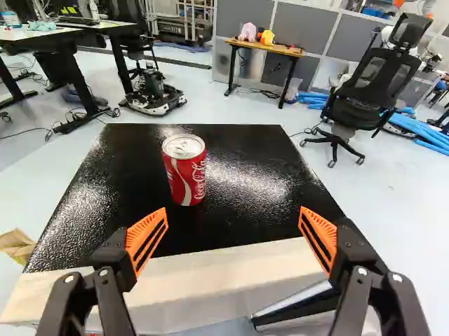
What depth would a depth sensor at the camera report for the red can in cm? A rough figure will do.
~22 cm
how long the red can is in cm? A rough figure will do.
~11 cm
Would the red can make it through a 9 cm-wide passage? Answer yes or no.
yes
